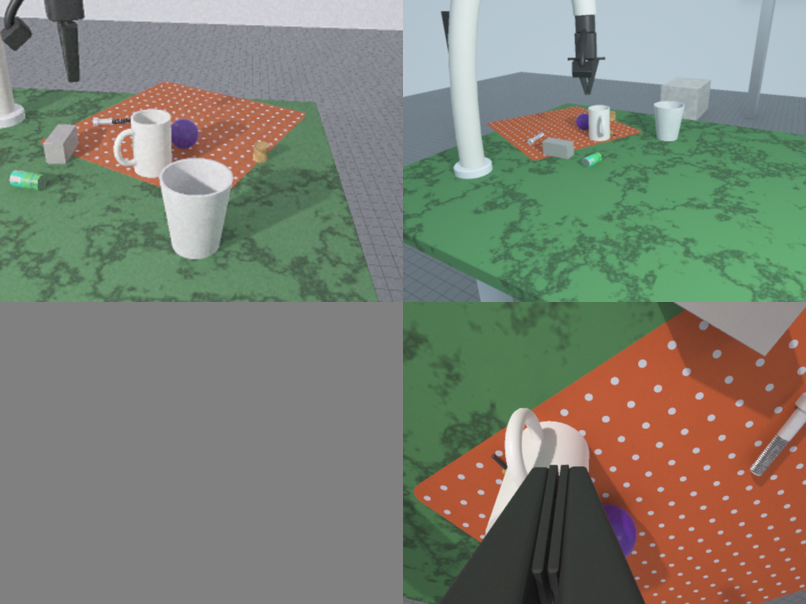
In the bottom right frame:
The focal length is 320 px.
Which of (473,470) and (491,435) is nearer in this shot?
(491,435)

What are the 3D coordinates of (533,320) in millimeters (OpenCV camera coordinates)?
(-49, -91, 219)

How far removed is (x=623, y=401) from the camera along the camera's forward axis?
0.257m

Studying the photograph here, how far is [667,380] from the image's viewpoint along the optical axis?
24.7 cm

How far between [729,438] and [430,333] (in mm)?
249

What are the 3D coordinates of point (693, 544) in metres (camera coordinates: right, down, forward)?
(0.104, 0.107, 0.372)

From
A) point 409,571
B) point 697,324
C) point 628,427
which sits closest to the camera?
point 697,324

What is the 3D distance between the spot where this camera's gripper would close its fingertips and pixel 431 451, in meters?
0.241

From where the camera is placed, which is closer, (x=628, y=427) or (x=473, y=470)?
(x=628, y=427)

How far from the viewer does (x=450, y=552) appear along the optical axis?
0.371m

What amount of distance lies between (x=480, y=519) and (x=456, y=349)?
0.184 meters

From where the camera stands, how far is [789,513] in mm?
343

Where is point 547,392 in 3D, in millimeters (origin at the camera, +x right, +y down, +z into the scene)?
(-45, -48, 251)

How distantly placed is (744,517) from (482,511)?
277 mm

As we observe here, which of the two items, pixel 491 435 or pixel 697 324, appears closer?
pixel 697 324

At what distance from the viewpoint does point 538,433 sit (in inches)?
9.53

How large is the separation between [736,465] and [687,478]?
0.046 m

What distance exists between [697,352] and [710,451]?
0.095 m

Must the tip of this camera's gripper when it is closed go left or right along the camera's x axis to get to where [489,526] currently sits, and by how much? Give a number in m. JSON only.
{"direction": "left", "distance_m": 0.060}

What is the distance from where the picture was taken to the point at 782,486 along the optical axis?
0.318 metres

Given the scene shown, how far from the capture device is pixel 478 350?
0.755ft

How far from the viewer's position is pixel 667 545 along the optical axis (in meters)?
0.372

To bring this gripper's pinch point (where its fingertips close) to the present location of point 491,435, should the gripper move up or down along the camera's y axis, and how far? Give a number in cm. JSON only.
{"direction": "up", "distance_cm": 2.5}

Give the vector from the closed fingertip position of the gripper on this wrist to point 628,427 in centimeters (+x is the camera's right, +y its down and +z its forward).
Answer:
(3.2, -3.1, 18.3)

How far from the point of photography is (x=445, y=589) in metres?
0.419

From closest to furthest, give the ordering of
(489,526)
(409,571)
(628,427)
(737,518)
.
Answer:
(489,526)
(628,427)
(737,518)
(409,571)

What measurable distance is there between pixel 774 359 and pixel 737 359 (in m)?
0.029
